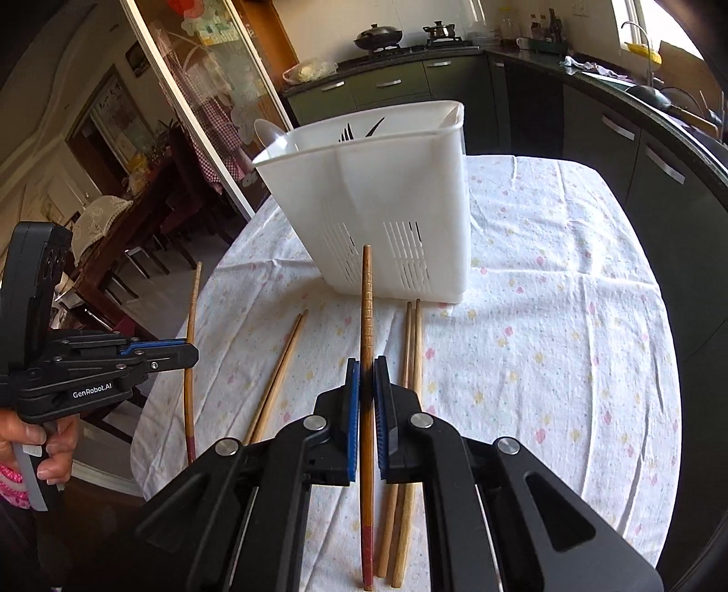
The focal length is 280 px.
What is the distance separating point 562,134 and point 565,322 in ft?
3.052

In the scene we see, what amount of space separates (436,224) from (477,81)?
1.742 metres

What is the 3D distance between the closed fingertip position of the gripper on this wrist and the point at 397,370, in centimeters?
9.7

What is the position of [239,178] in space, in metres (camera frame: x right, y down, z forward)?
(-0.581, -0.579, 1.155)

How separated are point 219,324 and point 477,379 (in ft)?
0.991

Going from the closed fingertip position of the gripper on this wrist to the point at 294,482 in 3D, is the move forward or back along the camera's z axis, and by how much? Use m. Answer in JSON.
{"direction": "back", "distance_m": 0.077}

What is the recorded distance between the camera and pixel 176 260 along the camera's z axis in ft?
7.139

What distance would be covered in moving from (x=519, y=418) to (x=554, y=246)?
0.603 feet

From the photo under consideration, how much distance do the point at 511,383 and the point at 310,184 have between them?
0.665 ft

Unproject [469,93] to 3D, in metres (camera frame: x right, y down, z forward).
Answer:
(0.659, -1.260, 1.264)

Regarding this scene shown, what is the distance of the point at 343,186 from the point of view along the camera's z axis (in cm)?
16.7

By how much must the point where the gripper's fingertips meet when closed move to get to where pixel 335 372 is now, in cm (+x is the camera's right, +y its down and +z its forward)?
(-2.3, 2.6, 10.9)

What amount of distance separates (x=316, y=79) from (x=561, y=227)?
5.805ft

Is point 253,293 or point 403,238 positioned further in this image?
point 253,293

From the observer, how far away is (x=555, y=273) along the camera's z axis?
220 millimetres

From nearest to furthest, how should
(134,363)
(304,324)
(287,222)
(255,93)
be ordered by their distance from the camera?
(134,363) < (304,324) < (287,222) < (255,93)

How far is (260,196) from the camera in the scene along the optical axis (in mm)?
1242

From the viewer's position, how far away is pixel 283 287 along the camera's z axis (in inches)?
12.82

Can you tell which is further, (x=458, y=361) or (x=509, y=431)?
(x=458, y=361)

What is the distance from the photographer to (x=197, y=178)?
1383mm

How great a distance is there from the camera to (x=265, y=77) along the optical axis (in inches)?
47.53

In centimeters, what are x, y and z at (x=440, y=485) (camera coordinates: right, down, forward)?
(1.8, 4.1, 5.1)

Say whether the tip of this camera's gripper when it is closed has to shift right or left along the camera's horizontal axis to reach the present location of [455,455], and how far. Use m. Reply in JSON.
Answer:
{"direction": "right", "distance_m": 0.022}

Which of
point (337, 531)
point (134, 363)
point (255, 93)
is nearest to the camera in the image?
point (134, 363)

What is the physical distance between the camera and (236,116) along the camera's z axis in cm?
103.8

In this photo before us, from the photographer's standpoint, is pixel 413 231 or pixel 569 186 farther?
pixel 569 186

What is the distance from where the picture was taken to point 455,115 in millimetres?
126
